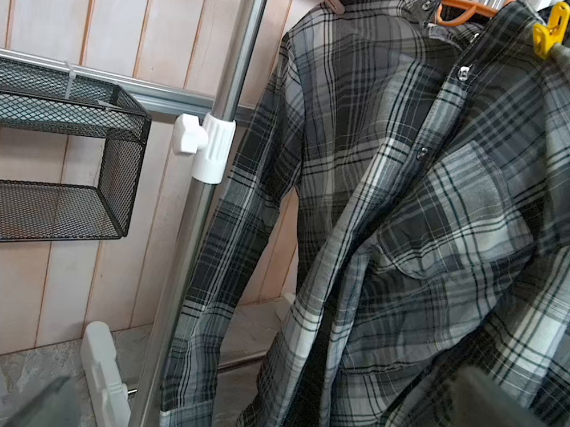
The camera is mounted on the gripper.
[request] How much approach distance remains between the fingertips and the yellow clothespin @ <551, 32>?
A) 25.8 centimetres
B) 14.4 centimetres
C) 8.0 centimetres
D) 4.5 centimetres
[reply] A) 25.8 centimetres
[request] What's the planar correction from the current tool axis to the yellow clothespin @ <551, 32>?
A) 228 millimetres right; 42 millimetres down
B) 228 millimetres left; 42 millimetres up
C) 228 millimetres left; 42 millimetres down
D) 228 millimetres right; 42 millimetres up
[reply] D) 228 millimetres right; 42 millimetres up
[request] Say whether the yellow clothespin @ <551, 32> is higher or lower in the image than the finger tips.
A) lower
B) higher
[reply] B) higher
